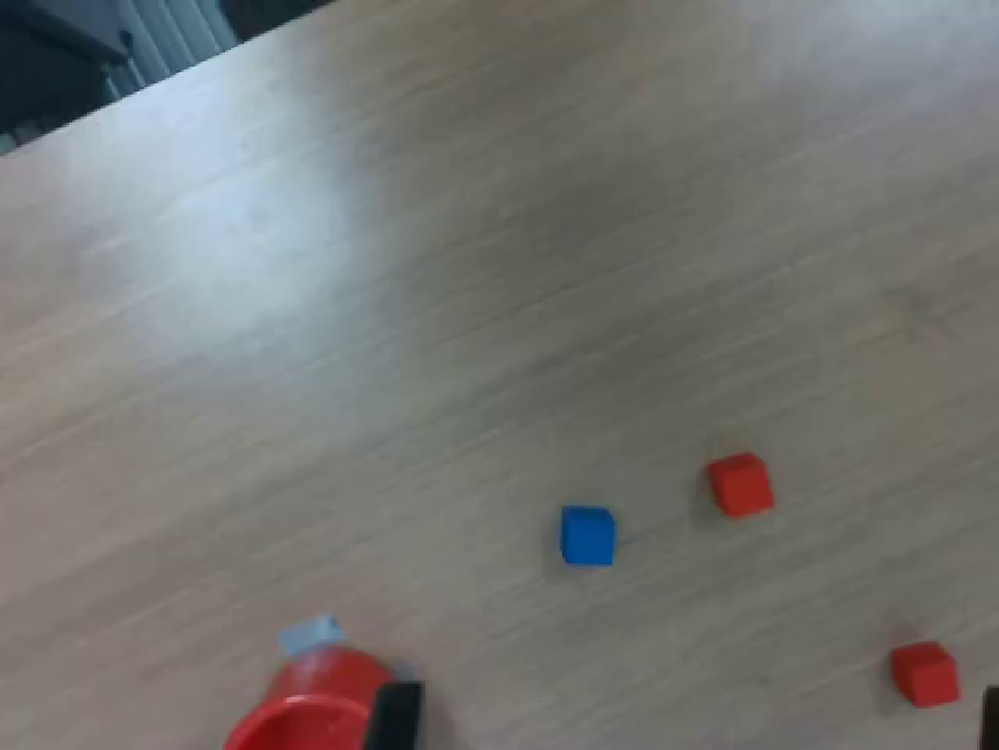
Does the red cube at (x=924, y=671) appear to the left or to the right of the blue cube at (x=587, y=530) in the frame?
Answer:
Right.
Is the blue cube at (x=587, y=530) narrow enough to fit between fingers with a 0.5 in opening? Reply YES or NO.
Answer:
NO.
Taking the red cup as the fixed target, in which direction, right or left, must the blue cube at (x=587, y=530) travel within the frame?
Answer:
Left.
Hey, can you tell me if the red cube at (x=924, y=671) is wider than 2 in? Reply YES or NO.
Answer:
NO.
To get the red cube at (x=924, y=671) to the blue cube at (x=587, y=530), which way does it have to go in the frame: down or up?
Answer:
Up.
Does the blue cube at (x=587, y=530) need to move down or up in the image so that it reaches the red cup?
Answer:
Down.
